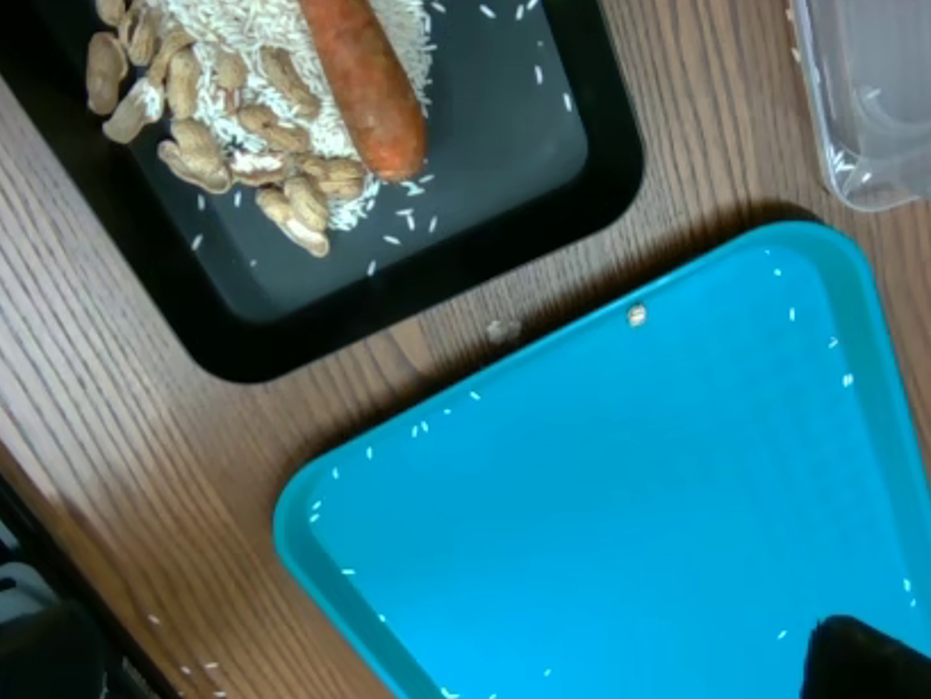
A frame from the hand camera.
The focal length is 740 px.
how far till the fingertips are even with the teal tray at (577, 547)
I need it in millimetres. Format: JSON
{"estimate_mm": 243}
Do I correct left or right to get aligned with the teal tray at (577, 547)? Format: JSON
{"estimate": "right"}
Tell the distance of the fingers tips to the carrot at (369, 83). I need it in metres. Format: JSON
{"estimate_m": 0.209}
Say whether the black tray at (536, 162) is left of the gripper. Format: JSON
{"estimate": false}
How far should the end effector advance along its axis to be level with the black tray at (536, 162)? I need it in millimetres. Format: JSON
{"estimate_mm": 238}
